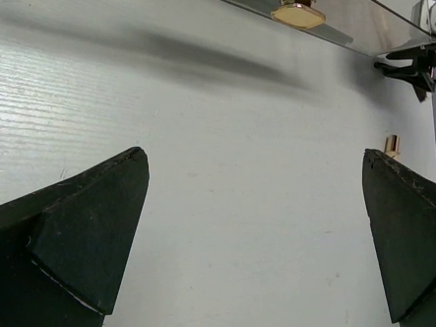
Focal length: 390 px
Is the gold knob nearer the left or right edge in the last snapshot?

right

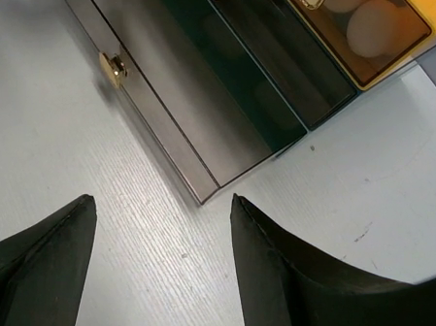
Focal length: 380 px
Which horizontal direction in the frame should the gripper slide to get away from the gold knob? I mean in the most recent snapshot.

right

